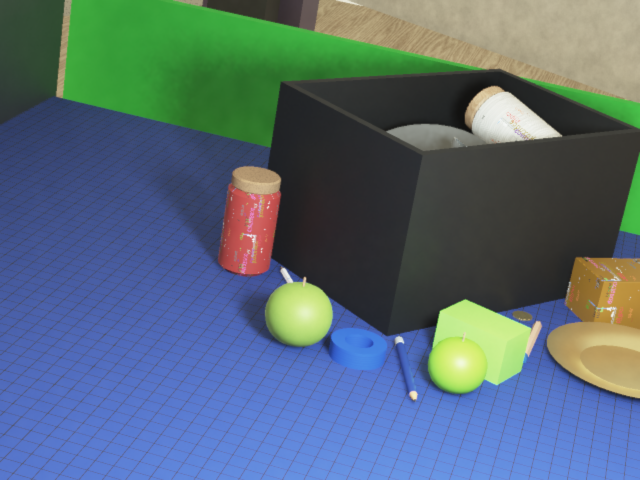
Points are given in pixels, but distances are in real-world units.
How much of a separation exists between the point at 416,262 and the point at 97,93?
2.941 feet

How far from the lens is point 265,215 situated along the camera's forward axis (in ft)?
5.34

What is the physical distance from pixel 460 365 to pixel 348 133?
0.31 meters

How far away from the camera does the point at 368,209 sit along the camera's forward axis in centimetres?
156.6

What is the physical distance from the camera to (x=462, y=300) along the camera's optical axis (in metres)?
1.63

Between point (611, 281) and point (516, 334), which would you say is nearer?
point (516, 334)

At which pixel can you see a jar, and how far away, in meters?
[249,221], 1.626 meters

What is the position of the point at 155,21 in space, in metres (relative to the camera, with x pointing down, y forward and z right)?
(-0.348, 2.194, -0.262)

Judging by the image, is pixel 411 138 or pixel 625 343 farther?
pixel 411 138

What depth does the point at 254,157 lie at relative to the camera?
2.07m

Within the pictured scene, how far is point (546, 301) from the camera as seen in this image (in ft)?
5.68

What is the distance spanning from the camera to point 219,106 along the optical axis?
221.5 cm

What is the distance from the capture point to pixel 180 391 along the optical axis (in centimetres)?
137.5

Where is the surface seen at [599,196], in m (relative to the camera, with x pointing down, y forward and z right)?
(-0.054, 1.714, 0.348)

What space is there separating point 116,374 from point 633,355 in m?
0.62

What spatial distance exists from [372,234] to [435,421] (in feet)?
0.85

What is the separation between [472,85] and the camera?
186.3 centimetres

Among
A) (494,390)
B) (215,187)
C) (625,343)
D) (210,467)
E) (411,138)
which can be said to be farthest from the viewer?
(215,187)
